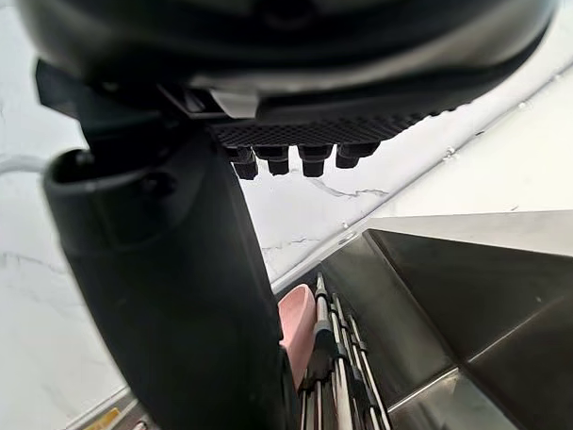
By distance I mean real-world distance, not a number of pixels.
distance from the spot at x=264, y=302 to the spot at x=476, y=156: 22.6 inches
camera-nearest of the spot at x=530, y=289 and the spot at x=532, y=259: The spot at x=532, y=259
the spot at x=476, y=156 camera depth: 20.0 inches
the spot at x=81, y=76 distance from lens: 2.0 inches
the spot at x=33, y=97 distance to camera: 21.3 inches
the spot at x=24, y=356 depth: 21.6 inches
